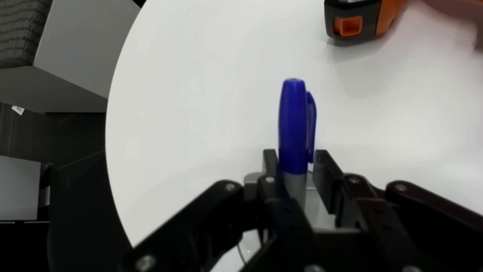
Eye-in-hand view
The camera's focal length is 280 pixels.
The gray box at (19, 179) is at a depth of 1.332 meters.
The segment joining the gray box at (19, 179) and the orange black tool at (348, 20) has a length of 1.625 meters.
